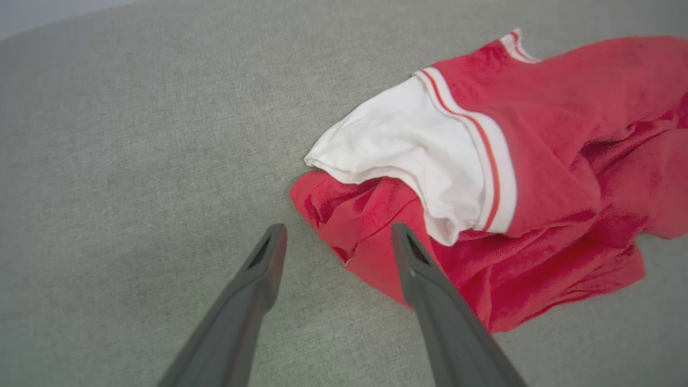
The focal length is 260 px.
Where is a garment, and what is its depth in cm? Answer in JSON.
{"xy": [537, 162], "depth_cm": 14.2}
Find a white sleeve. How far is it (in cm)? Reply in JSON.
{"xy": [408, 145], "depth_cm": 15.7}
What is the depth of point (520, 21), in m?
0.249
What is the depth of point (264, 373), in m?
0.159
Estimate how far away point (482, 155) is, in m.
0.146
